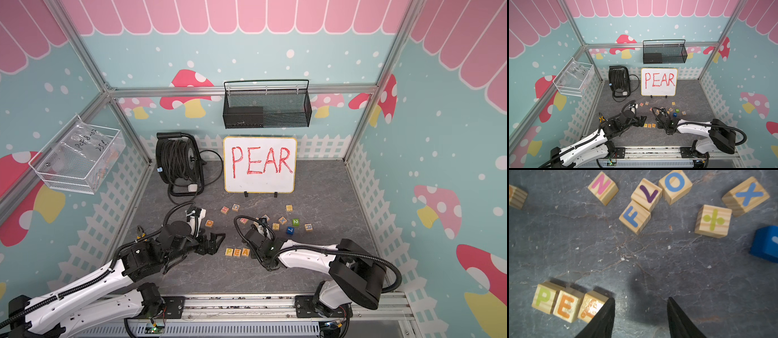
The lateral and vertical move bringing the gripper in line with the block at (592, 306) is 6.1 cm to the left and 2.1 cm down.
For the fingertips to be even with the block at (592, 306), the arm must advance 1.2 cm.
